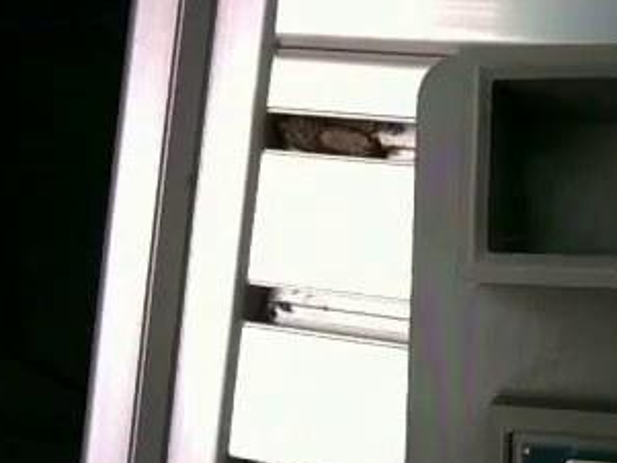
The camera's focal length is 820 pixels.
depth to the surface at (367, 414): 18 centimeters.
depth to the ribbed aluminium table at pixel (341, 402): 18 centimeters.
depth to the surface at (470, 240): 15 centimeters.
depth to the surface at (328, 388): 18 centimeters.
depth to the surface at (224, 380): 19 centimeters.
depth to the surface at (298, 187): 19 centimeters.
